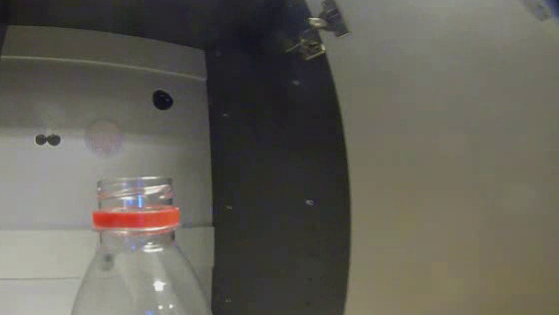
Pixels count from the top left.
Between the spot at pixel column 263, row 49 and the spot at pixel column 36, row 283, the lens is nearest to the spot at pixel column 36, row 283.
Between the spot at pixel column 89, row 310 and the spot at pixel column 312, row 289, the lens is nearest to the spot at pixel column 89, row 310.
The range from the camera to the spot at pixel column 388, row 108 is 0.294 m.
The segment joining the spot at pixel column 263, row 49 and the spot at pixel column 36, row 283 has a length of 0.495 m.
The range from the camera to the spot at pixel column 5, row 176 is 0.305 m.
